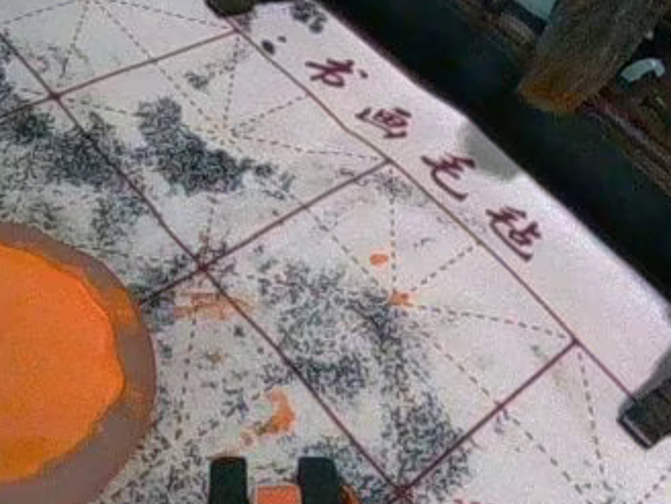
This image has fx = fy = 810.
which one is more distant the surface at <547, 312> or the surface at <15, 285> Answer: The surface at <547, 312>.
which one closer to camera, the surface at <586, 378> or the surface at <655, 240>? Answer: The surface at <586, 378>.
Let me know the depth of the surface at <514, 462>. A rough figure will do. Answer: 27 centimetres.
